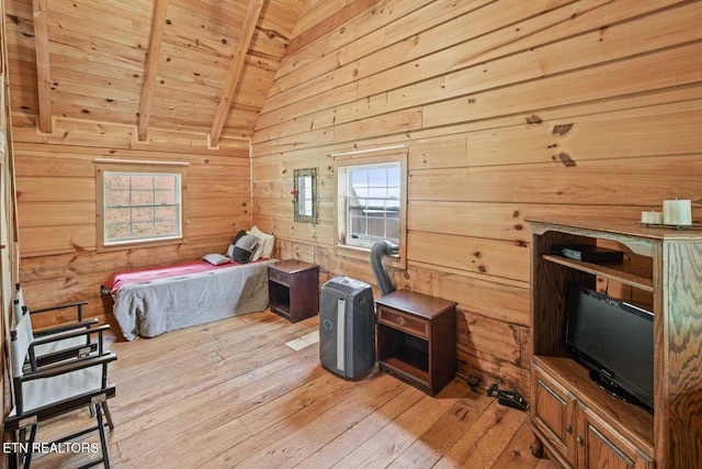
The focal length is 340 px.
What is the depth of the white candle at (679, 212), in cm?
129.7
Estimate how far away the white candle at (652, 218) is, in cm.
139.5
